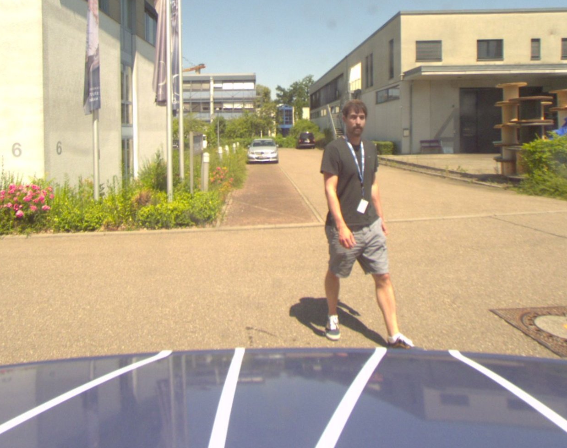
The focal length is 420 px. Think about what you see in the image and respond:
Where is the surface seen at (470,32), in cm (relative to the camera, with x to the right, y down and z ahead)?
(1160, -1201, 2571)

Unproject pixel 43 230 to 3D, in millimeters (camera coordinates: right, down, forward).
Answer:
(-4468, 136, 7466)

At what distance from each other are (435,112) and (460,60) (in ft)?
11.8

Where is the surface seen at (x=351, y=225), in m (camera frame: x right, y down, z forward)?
(0.48, -0.01, 3.19)

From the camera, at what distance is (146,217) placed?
25.0 feet

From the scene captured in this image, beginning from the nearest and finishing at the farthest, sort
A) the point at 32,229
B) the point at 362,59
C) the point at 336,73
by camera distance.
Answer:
the point at 32,229
the point at 362,59
the point at 336,73

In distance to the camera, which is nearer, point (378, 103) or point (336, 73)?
point (378, 103)

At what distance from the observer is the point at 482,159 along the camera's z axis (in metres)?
22.9

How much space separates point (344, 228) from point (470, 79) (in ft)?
87.8

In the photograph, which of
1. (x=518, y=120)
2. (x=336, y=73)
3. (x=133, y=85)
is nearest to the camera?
(x=518, y=120)

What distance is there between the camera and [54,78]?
34.9 ft

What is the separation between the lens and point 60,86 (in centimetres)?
1103

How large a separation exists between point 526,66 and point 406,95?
6.41m

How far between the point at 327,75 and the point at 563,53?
30410mm

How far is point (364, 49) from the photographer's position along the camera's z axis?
34.4 meters

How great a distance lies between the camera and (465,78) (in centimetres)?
2509

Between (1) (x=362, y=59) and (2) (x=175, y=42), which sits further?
(1) (x=362, y=59)

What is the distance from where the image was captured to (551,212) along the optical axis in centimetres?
876

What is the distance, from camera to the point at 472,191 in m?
12.2

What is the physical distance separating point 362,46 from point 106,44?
26552mm

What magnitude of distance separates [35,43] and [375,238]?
10883 millimetres

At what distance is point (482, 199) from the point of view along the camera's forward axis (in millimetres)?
10715

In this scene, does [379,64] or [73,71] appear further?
[379,64]
